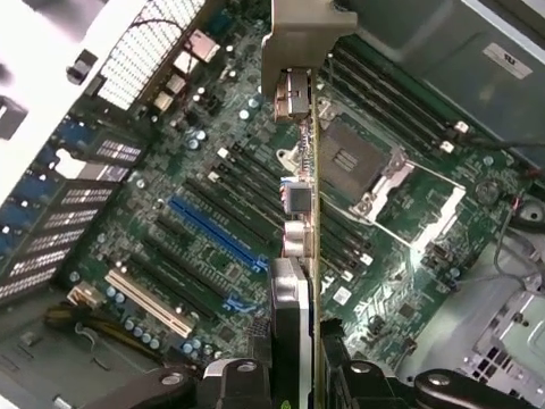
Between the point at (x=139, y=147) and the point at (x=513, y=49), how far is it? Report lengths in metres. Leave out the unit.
0.275
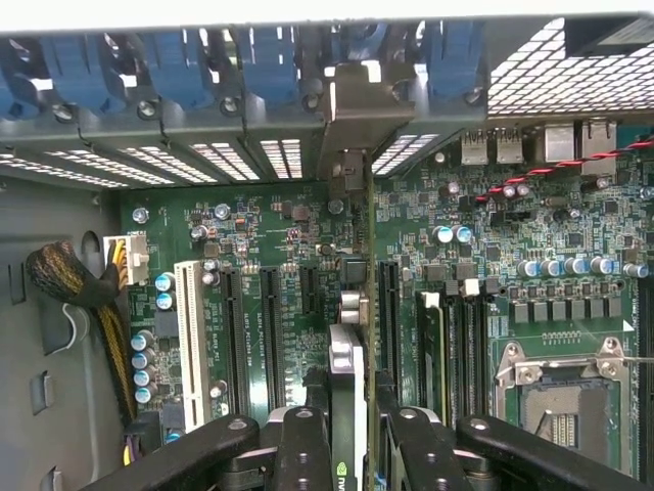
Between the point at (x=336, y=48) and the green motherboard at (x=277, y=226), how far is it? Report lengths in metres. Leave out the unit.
0.124
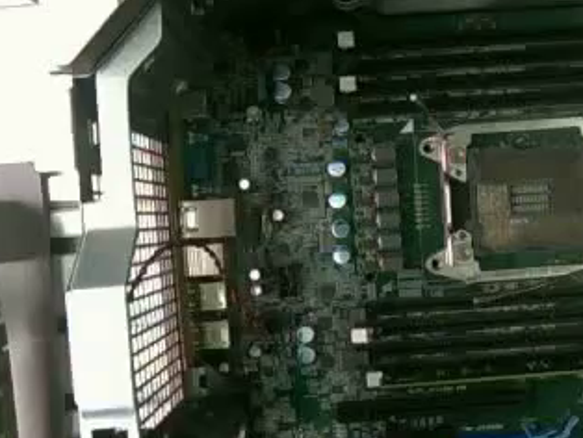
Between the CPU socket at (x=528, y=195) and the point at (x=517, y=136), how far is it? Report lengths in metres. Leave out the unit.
0.029
